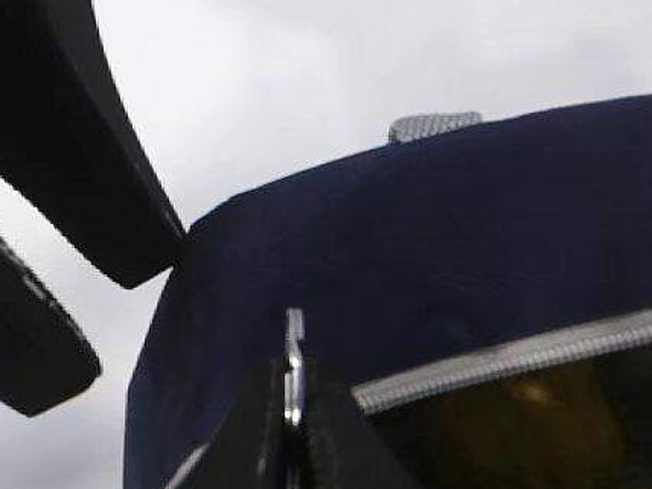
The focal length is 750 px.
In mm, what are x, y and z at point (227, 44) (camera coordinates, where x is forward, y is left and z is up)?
(538, 71, 143)

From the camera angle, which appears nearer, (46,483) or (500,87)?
(46,483)

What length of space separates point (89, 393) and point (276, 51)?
283mm

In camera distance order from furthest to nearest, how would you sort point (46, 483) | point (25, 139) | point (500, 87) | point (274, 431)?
point (500, 87)
point (46, 483)
point (25, 139)
point (274, 431)

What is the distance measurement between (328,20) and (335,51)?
1.32 inches

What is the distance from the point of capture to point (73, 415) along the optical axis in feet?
1.17

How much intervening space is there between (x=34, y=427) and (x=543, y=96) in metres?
0.37

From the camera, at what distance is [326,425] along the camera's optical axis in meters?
0.09

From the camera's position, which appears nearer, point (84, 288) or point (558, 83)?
point (84, 288)

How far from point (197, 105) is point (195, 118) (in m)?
0.01

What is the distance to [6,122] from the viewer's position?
184 mm

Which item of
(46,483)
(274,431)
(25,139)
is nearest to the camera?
(274,431)

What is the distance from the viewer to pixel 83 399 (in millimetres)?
363

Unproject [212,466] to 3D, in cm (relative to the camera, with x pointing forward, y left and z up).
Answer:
(8.5, 1.3, -2.5)

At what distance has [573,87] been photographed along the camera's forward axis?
51.3 centimetres

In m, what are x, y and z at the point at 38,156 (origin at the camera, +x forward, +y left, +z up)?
(0.187, 0.073, 0.022)

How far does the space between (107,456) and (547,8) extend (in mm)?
437

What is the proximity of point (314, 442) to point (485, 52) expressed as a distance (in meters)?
0.48

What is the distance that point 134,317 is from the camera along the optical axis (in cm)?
39.1

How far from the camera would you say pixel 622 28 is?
54.7 cm

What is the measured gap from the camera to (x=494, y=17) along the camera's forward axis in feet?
1.83

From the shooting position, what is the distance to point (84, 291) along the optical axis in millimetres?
398

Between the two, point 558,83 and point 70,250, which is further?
point 558,83
